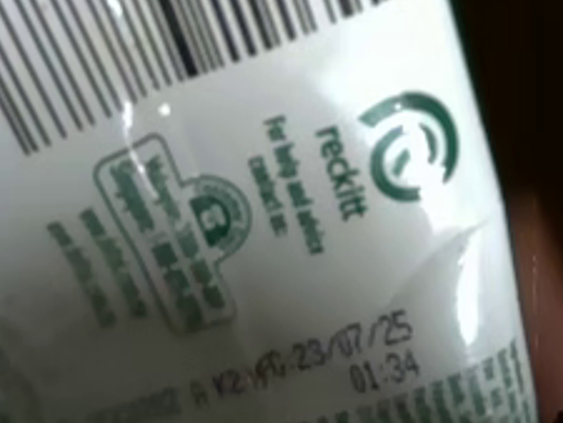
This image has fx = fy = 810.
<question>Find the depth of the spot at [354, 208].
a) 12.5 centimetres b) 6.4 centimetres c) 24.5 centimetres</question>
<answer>b</answer>
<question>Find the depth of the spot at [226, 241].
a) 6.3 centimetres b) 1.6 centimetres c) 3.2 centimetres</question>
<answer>a</answer>
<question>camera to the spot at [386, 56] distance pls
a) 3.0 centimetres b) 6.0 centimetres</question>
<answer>b</answer>
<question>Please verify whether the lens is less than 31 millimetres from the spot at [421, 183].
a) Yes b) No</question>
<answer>b</answer>
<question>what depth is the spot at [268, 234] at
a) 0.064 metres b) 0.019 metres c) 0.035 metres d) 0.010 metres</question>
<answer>a</answer>
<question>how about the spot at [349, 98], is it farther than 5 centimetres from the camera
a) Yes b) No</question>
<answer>a</answer>
